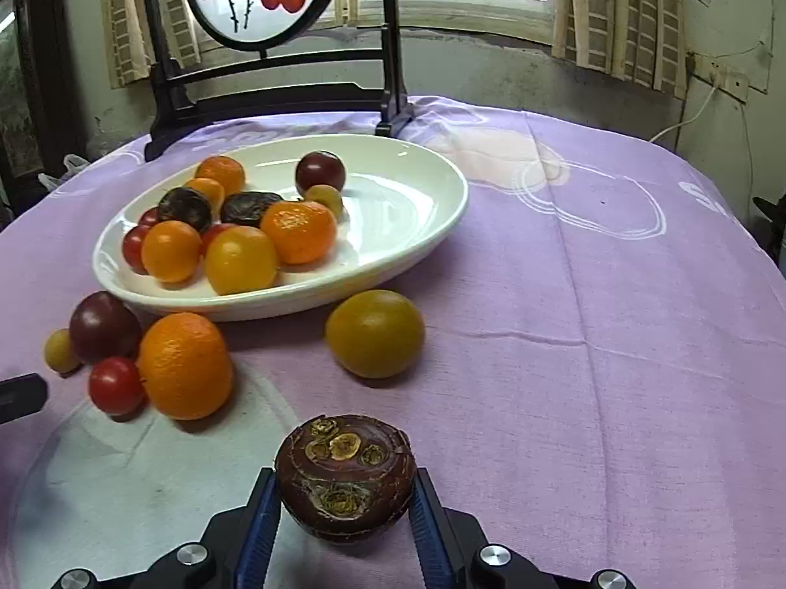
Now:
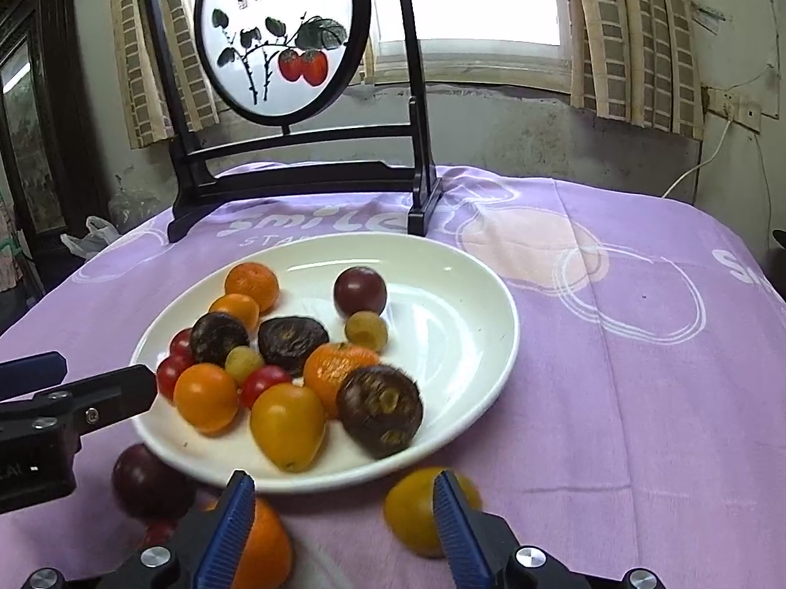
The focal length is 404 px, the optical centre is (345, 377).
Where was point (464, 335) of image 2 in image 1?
[418, 211]
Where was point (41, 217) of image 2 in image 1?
[19, 161]
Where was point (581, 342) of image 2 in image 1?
[536, 227]
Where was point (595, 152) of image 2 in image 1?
[575, 102]
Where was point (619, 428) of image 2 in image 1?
[572, 294]
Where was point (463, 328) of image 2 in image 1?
[418, 206]
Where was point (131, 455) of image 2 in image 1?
[90, 303]
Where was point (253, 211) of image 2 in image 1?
[228, 131]
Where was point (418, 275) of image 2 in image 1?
[377, 165]
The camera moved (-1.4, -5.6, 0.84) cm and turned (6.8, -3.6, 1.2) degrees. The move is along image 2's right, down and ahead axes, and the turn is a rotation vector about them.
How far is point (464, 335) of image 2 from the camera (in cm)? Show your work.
Match in image 1: (418, 211)
Lens distortion: too large to triangulate
Depth ~ 25.3 cm
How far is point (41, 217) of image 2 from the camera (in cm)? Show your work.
Match in image 1: (19, 161)
Lens distortion: too large to triangulate
Depth ~ 127.3 cm
